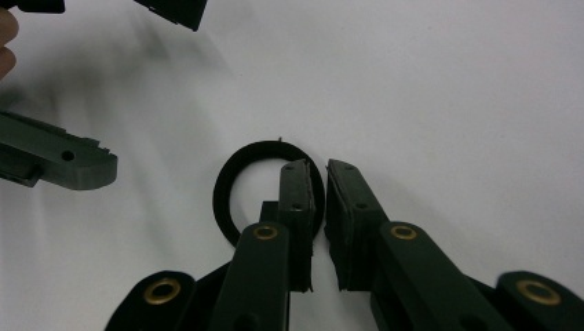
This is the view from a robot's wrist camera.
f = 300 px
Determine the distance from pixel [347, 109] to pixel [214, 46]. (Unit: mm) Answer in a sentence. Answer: The estimated distance from pixel [214, 46] to pixel [347, 109] is 89 millimetres.
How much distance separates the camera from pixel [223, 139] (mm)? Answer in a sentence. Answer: From the viewpoint of this photo, pixel [223, 139] is 138 millimetres away.
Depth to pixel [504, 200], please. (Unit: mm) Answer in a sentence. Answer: Relative to the camera, pixel [504, 200] sits at a depth of 102 millimetres.
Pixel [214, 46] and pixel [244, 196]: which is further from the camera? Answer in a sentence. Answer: Out of pixel [214, 46] and pixel [244, 196], the one further from the camera is pixel [214, 46].
